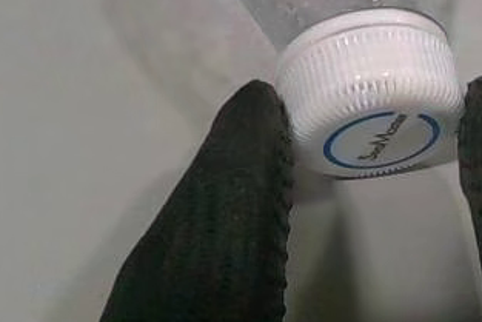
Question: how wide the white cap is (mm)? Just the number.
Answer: 27

